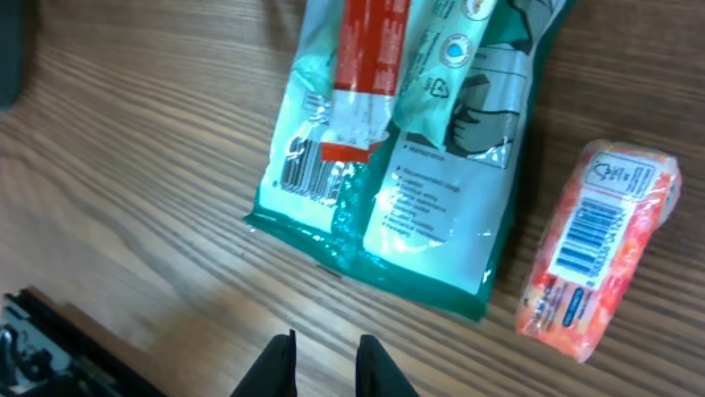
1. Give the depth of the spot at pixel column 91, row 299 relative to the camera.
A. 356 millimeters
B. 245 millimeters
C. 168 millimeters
A. 356 millimeters
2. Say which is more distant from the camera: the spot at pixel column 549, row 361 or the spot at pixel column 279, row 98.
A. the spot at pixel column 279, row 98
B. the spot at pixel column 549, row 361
A. the spot at pixel column 279, row 98
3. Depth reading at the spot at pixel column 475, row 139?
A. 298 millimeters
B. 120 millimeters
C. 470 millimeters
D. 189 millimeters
D. 189 millimeters
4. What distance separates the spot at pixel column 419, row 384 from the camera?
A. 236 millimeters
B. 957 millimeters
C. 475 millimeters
A. 236 millimeters
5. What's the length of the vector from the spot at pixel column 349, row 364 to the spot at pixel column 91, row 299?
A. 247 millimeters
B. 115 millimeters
A. 247 millimeters
